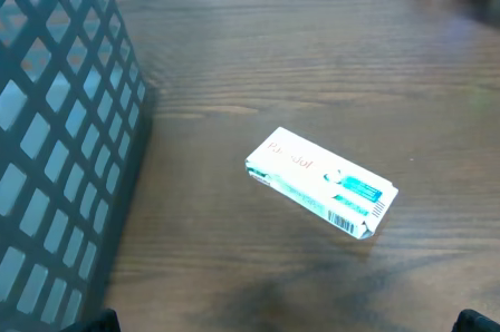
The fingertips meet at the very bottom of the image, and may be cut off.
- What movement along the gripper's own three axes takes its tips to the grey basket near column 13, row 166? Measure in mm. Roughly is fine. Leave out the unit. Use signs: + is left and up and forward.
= 140, 7, 103
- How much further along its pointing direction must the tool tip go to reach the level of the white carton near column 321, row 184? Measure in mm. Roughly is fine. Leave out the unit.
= 213
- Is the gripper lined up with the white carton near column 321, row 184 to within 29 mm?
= No.
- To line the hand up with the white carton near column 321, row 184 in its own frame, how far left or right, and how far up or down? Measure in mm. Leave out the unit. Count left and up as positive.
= -30, -51
